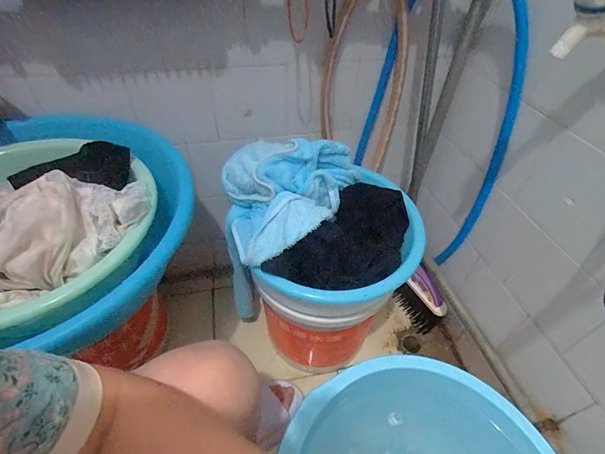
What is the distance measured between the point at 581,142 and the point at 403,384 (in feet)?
1.41

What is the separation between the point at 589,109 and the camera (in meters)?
0.46

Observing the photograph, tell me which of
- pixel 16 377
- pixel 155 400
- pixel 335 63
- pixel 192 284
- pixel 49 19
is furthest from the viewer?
pixel 192 284

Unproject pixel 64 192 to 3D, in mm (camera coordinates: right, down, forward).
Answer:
(-314, -46, 435)

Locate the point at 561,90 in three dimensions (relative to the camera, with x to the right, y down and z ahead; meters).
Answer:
(0.377, -0.199, 0.481)

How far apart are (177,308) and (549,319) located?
2.902 feet

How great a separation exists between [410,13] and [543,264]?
503 millimetres

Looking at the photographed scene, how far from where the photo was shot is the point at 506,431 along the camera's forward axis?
416 millimetres

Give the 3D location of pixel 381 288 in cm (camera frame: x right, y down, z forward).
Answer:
(12.3, 9.5, 51.2)

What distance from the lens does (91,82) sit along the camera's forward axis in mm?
567

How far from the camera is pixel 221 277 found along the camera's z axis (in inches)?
38.49

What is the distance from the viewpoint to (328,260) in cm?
55.3

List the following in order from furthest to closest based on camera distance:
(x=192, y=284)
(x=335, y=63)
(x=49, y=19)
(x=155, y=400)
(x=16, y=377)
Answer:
(x=192, y=284) > (x=335, y=63) > (x=49, y=19) > (x=155, y=400) > (x=16, y=377)

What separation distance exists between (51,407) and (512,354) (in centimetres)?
73.3

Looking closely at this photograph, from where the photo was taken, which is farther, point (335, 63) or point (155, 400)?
point (335, 63)

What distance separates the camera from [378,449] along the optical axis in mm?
442

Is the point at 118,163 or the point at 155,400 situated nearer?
the point at 155,400

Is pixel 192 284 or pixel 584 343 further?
pixel 192 284

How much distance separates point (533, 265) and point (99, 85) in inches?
32.77

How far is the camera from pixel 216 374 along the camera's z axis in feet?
1.17

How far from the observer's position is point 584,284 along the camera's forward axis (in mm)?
497

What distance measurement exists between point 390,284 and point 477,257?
31.8cm

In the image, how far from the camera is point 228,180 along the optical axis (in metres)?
0.58
